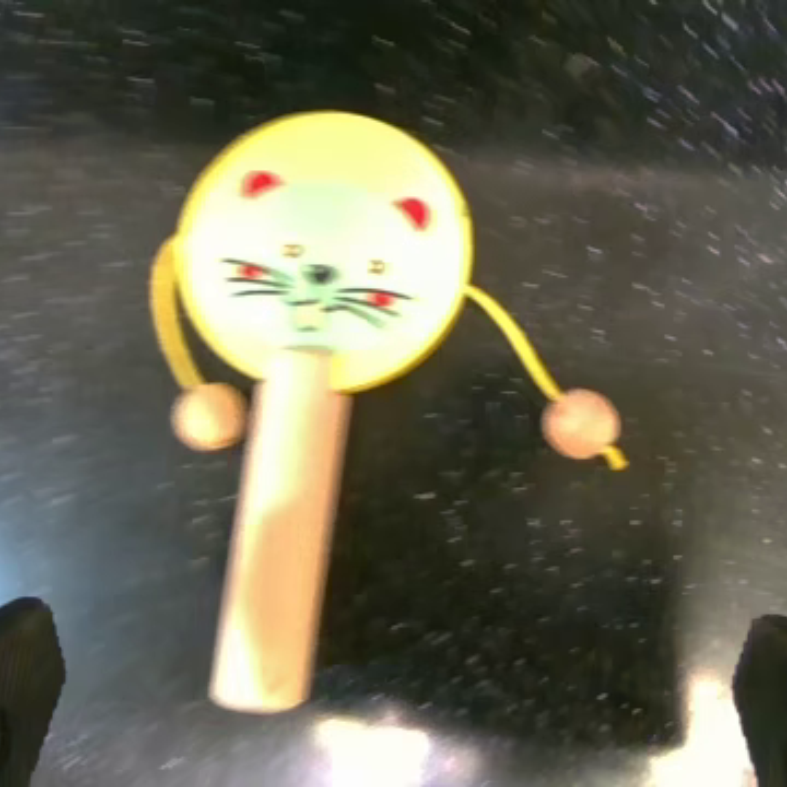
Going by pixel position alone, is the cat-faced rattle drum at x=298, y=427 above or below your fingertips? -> above
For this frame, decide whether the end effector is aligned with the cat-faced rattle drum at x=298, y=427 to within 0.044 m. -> yes
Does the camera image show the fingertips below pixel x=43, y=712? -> no
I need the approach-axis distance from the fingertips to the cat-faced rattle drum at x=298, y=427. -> 0.029 m
